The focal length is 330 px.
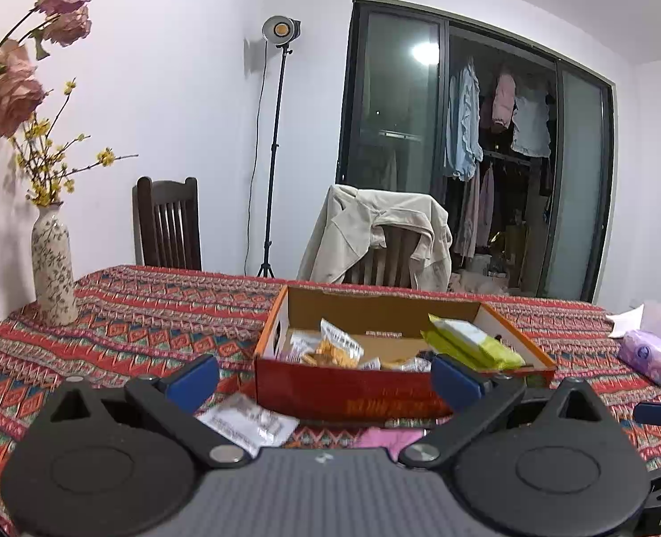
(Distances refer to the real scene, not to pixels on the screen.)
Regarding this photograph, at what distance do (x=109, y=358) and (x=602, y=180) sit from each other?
10.523 ft

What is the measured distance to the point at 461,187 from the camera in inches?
125.60

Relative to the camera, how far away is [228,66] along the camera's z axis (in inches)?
53.63

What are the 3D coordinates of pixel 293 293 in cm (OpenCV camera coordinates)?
(-5.6, 3.9, 51.0)

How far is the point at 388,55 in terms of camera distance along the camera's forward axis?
6.243ft

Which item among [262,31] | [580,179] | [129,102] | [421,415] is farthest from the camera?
[580,179]

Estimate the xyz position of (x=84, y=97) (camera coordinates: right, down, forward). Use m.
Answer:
(-0.536, -0.379, 0.512)

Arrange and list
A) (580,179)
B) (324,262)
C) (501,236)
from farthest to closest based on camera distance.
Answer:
(501,236), (580,179), (324,262)

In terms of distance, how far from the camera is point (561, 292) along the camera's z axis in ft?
7.67

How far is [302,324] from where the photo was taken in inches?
20.52

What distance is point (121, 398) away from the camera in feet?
0.25

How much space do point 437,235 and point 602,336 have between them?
0.80 m

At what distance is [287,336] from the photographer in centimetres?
49.0

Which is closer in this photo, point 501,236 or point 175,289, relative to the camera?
point 175,289

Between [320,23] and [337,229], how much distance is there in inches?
58.22

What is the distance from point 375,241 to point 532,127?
2.51 m

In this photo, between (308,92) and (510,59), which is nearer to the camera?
(308,92)

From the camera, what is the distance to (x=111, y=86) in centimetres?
59.7

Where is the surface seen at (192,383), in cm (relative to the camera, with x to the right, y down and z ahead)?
(-4.8, 4.0, 10.6)

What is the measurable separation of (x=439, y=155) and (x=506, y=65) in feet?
4.53

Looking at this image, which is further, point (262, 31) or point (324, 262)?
point (262, 31)

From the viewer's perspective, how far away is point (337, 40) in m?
1.75

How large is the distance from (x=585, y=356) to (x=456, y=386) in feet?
1.88
